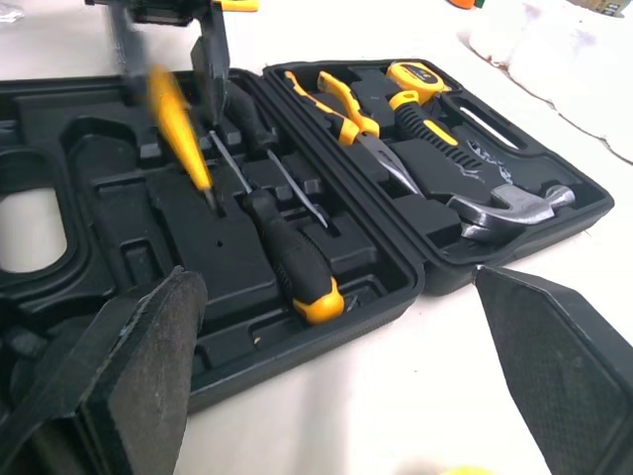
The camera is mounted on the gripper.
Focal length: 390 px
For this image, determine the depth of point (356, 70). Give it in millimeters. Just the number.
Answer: 349
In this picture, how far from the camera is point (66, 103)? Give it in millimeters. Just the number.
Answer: 243
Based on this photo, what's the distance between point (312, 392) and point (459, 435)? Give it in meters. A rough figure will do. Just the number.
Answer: 0.07
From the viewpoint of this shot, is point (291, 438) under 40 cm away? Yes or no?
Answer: yes
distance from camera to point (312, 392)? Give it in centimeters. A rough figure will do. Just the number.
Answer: 17
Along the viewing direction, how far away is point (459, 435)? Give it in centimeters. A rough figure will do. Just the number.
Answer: 17
